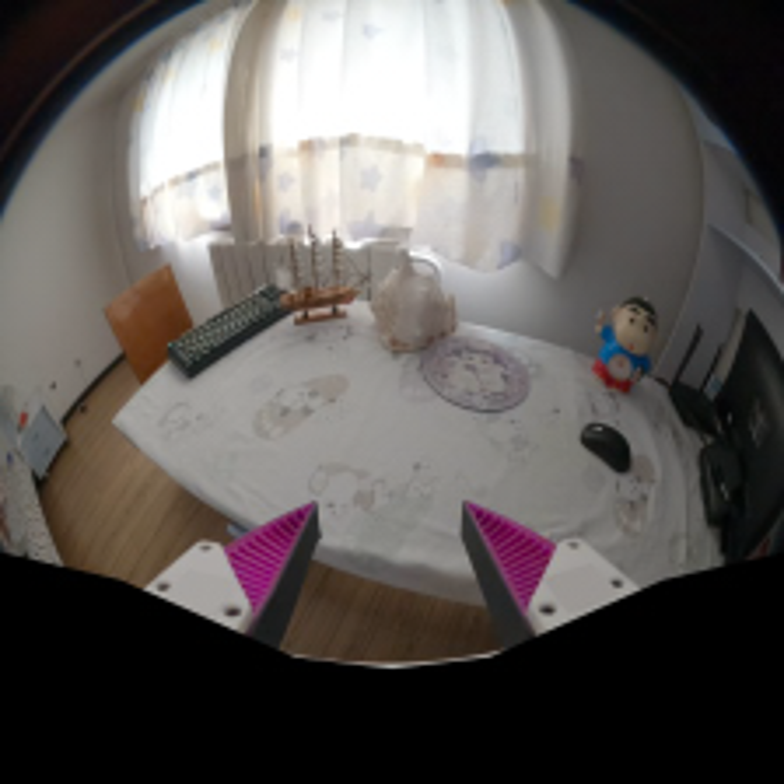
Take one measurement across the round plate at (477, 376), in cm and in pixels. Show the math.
Actual size ≈ 23.0 cm
Edge pixels: (421, 357), (527, 392)
Size in pixels = √((527 − 421)² + (392 − 357)²) = 112 px
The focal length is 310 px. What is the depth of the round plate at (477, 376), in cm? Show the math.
Distance from the camera = focal length × actual size / size in pixels = 310 × 23.0 / 112 = 63.7 cm
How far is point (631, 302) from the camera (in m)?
0.48
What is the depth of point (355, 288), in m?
0.71
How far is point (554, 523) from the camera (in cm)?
37.4
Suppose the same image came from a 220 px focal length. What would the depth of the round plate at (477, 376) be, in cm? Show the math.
Distance from the camera = focal length × actual size / size in pixels = 220 × 23.0 / 112 = 45.2 cm
